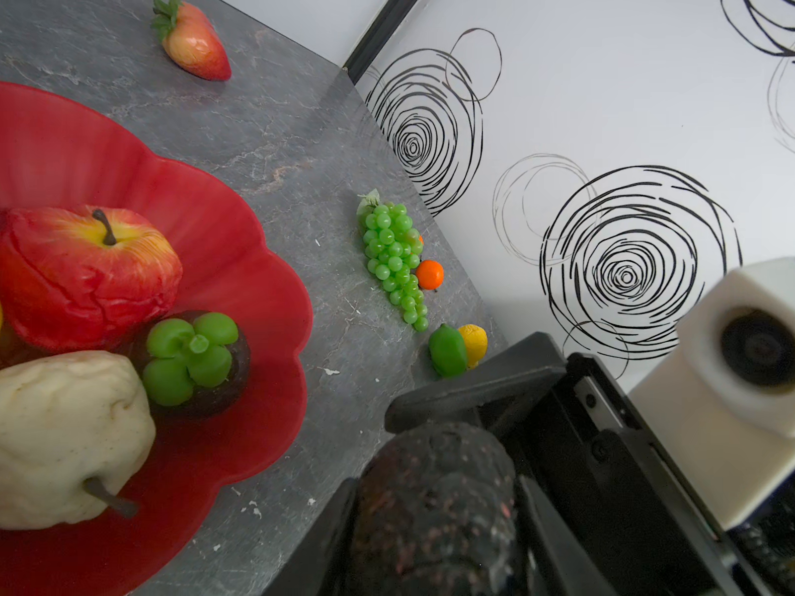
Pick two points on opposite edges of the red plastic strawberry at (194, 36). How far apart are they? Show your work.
Actual size ≈ 5.2 cm
Opposite edges: (166, 53), (212, 27)
Size in the image = √((212 - 166)² + (53 - 27)²) = 53 px
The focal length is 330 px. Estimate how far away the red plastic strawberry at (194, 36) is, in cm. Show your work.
Distance from the camera = focal length · actual size / size in the image = 330 · 5.2 / 53 = 32.4 cm
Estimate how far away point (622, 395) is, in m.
0.147
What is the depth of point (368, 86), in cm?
76.6
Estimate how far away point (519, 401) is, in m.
0.155
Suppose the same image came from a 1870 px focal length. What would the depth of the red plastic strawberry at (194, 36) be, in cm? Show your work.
Distance from the camera = focal length · actual size / size in the image = 1870 · 5.2 / 53 = 183.5 cm
